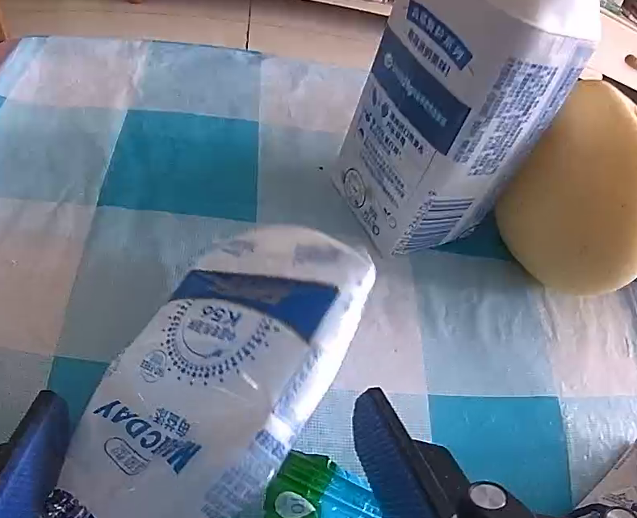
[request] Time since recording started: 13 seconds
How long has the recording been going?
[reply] The recording has been going for 13 seconds.
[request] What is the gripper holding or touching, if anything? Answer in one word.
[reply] Nothing
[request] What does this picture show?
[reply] It shows a gripper's view of a white and blue pouch, a carton and a round yellowish object on a checked tablecloth.
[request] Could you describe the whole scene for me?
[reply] A table covered with a blue, teal and white checked cloth holds a white and blue pouch, a white and blue carton, and a round pale yellow object. A green and blue wrapped item peeks out near the bottom, between the dark fingers of a gripper. A tiled floor is visible beyond the table.
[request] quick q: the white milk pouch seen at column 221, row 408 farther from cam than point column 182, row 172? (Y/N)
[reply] N
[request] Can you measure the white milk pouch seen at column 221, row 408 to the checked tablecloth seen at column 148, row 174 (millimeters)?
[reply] 98 mm
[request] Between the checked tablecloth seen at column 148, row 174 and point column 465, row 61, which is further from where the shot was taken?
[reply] the checked tablecloth seen at column 148, row 174
